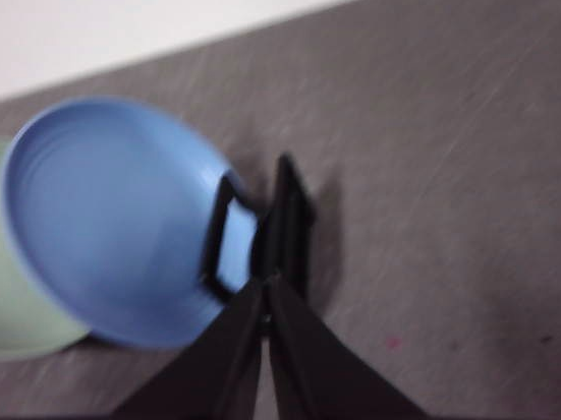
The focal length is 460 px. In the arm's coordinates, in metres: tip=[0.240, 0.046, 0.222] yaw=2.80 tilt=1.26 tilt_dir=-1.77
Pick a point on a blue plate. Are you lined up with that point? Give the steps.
Blue plate: pixel (114, 216)
Spot straight below the gripper: below the picture
Offset right in the picture ≈ -0.156 m
Offset up in the picture ≈ 0.168 m
Picture right, in the arm's axes = (cos(yaw), sin(yaw)) = (cos(2.80), sin(2.80)) = (-0.942, 0.335)
Picture up, in the arm's axes = (-sin(yaw), cos(yaw)) = (-0.335, -0.942)
Move = offset right · picture right + offset up · picture up = -0.156 · (-0.942, 0.335) + 0.168 · (-0.335, -0.942) = (0.091, -0.211) m
New position = tip + move = (0.240, 0.046) + (0.091, -0.211) = (0.331, -0.165) m
Distance to move = √(0.091² + (-0.211)²) = 0.230 m
Lined up (within 0.02 m)? 0.230 ≥ 0.02, so no
